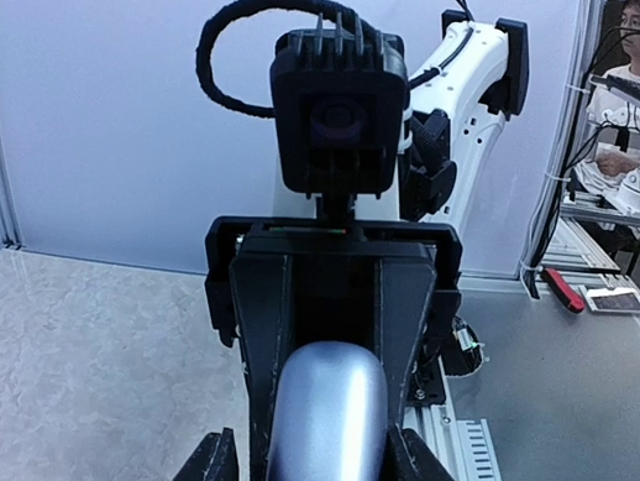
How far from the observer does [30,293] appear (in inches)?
23.55

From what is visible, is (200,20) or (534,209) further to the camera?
(534,209)

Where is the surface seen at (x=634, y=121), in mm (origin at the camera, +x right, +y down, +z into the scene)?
(560, -206, 617)

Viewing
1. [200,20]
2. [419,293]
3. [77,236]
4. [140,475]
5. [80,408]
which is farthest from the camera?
[77,236]

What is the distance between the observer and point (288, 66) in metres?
0.102

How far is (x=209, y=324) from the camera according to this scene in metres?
0.596

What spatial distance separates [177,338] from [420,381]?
324 mm

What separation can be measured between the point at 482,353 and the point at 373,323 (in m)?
0.514

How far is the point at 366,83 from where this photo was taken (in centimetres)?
10.4

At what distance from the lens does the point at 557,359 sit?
1.863ft

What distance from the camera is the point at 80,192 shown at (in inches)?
28.20

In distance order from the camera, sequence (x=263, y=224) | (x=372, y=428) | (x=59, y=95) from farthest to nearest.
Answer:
(x=59, y=95)
(x=263, y=224)
(x=372, y=428)

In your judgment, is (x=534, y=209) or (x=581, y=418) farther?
(x=534, y=209)

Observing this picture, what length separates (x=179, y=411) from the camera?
1.498ft

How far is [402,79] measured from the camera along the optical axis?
10.3cm

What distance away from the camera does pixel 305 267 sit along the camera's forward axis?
0.498 ft

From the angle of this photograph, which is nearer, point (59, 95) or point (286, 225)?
point (286, 225)

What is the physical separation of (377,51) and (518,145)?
0.634 m

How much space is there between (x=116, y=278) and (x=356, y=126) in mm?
652

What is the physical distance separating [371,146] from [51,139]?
2.479 ft

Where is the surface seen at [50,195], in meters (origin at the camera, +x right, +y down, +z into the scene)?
(-0.516, -0.084, 0.723)

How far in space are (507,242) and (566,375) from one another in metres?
0.269

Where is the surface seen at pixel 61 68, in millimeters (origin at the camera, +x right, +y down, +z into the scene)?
(-434, -289, 607)
